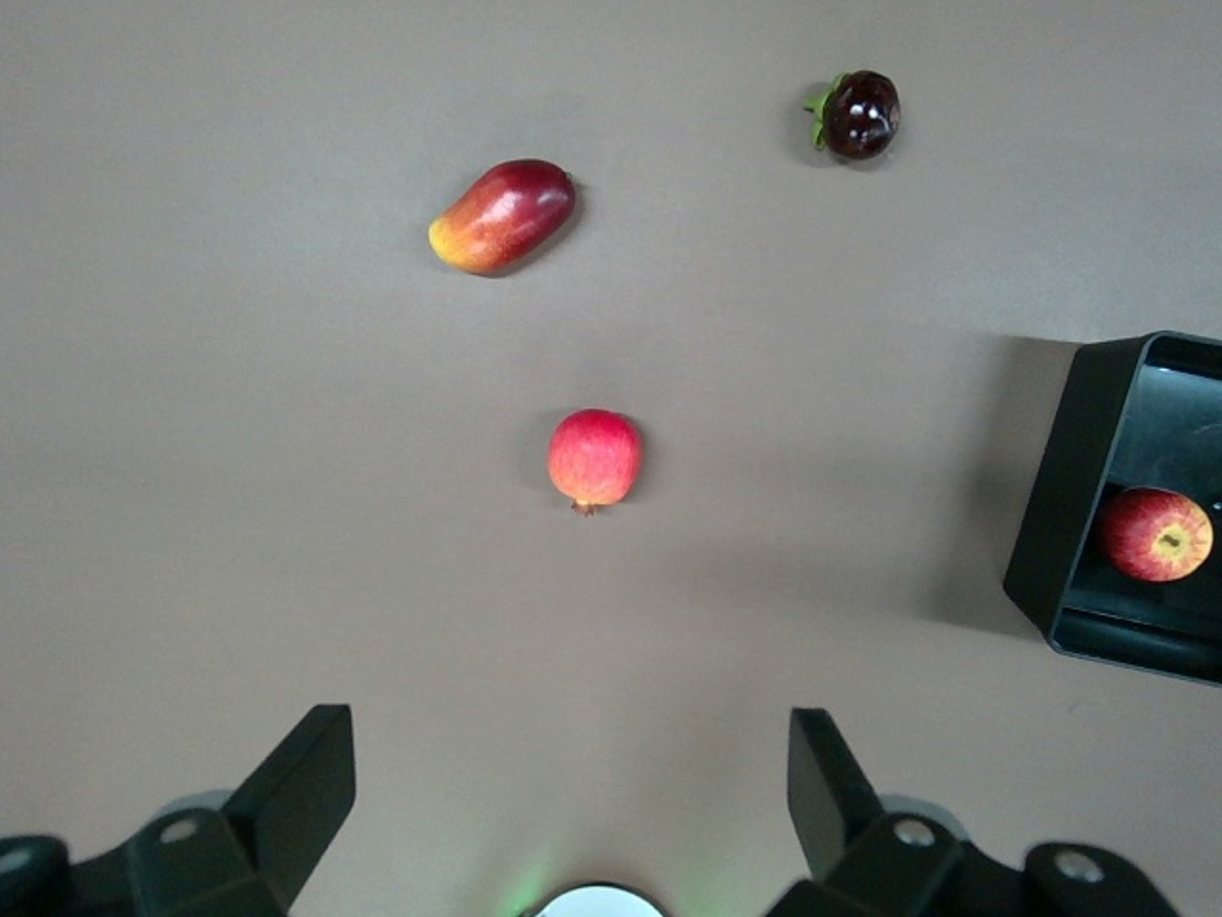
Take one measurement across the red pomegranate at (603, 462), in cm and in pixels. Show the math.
Actual size ≈ 7.7 cm
Edge pixels: (547, 462), (642, 462)
Apparent size = 642 − 547 = 95 px
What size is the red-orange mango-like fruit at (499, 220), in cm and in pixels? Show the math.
Actual size ≈ 11.4 cm
Edge pixels: (450, 265), (558, 168)
Apparent size = √((558 − 450)² + (265 − 168)²) = 145 px
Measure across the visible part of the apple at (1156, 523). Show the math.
Actual size ≈ 7.3 cm
Edge pixels: (1148, 582), (1162, 489)
Apparent size = √((1162 − 1148)² + (582 − 489)²) = 94 px
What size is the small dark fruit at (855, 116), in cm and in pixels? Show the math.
Actual size ≈ 6.2 cm
Edge pixels: (814, 116), (900, 116)
Apparent size = 900 − 814 = 86 px
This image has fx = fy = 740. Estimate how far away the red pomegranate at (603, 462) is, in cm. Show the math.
Depth = focal length × actual size / apparent size = 740 × 7.7 / 95 = 60.0 cm
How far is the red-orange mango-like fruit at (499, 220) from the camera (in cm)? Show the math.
Depth = focal length × actual size / apparent size = 740 × 11.4 / 145 = 58.2 cm
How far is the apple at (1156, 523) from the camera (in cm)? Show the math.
Depth = focal length × actual size / apparent size = 740 × 7.3 / 94 = 57.5 cm
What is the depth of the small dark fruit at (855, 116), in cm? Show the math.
Depth = focal length × actual size / apparent size = 740 × 6.2 / 86 = 53.3 cm
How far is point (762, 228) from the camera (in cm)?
60.7
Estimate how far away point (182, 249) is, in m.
0.649
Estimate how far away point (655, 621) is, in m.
0.676
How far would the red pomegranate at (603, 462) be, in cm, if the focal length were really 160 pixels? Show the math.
Depth = focal length × actual size / apparent size = 160 × 7.7 / 95 = 13.0 cm
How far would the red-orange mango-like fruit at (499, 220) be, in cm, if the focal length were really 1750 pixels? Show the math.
Depth = focal length × actual size / apparent size = 1750 × 11.4 / 145 = 137.6 cm
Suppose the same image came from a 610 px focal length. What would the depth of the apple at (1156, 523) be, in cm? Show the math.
Depth = focal length × actual size / apparent size = 610 × 7.3 / 94 = 47.4 cm
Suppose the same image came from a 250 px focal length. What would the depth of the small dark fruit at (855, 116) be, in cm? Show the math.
Depth = focal length × actual size / apparent size = 250 × 6.2 / 86 = 18.0 cm
